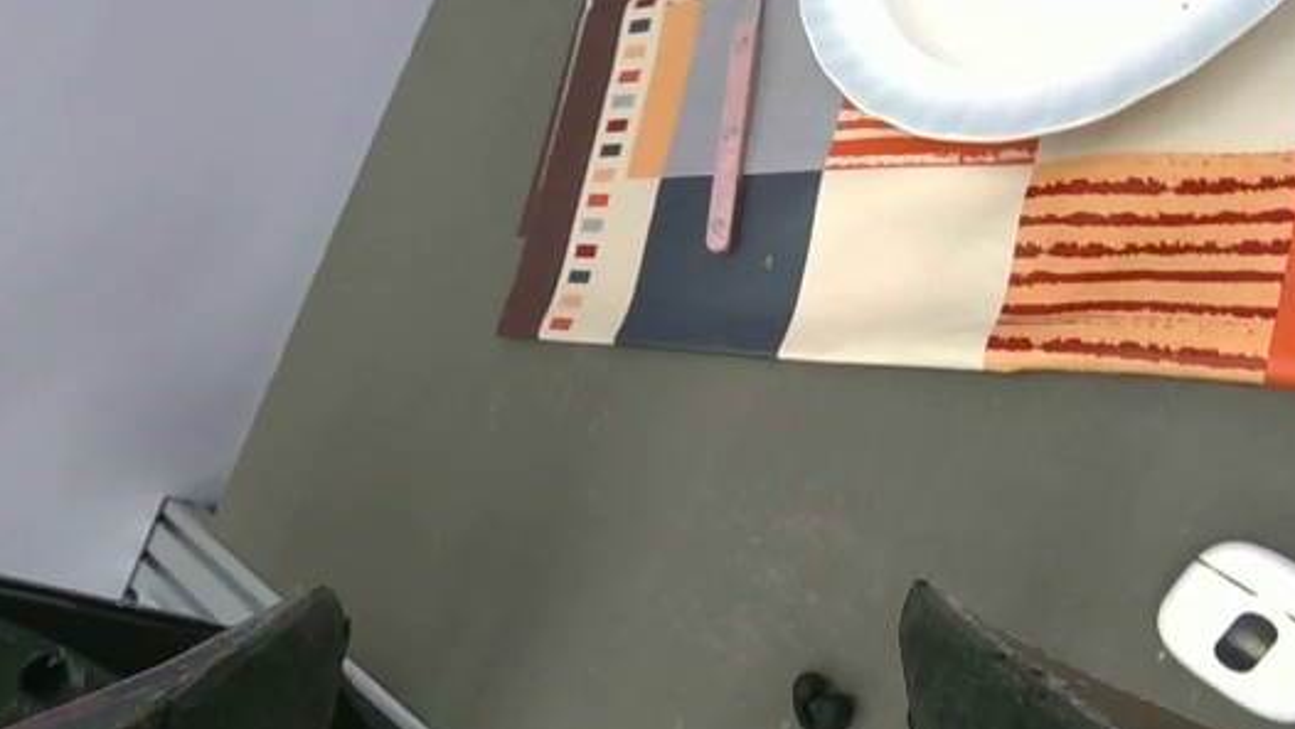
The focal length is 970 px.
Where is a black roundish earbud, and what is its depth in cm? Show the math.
Location: (825, 710)
Endpoints: (793, 705), (855, 705)
Size in the image = 855 - 793 = 62 px
Real size ≈ 2.4 cm
Depth = focal length · real size / size in the image = 970 · 2.4 / 62 = 37.5 cm
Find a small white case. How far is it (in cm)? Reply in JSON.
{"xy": [1264, 629], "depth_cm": 28.8}
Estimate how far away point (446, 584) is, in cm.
51.7
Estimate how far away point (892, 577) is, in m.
0.380
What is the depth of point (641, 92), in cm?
50.6
